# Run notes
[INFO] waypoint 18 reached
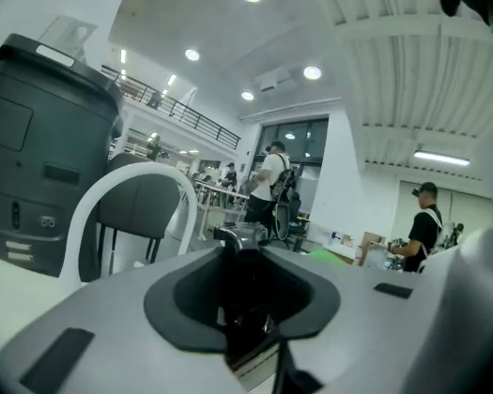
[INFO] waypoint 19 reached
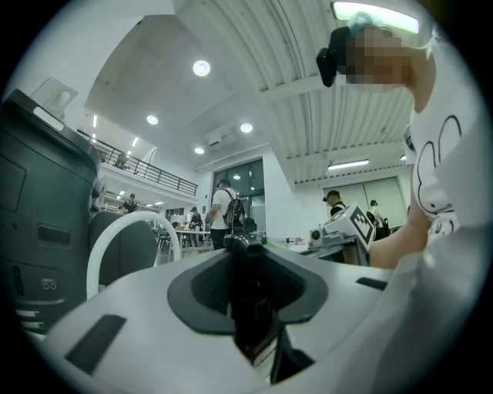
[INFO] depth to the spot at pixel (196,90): 305 cm
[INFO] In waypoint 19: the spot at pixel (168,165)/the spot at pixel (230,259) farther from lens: the spot at pixel (168,165)
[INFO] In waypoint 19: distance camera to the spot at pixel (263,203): 531 cm
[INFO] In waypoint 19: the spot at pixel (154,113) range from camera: 344 cm
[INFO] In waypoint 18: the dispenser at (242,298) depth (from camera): 10 cm
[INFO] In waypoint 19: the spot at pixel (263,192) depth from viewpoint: 536 cm
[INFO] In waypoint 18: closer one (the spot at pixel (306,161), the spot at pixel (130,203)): the spot at pixel (130,203)
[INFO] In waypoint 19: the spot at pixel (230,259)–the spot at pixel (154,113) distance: 597 cm
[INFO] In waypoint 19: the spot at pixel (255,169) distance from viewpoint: 588 cm
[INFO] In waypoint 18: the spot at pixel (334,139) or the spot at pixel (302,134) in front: the spot at pixel (334,139)
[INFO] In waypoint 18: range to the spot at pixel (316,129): 472 cm
